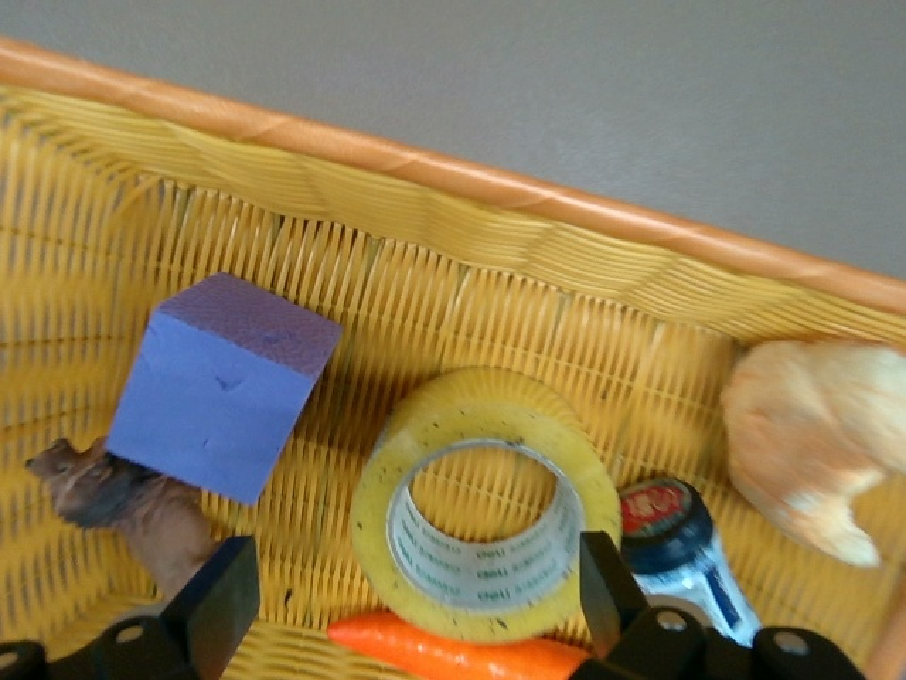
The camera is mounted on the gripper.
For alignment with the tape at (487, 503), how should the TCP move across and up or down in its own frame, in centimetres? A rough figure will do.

3 right and 3 down

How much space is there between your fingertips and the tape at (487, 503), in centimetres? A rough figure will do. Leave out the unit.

12

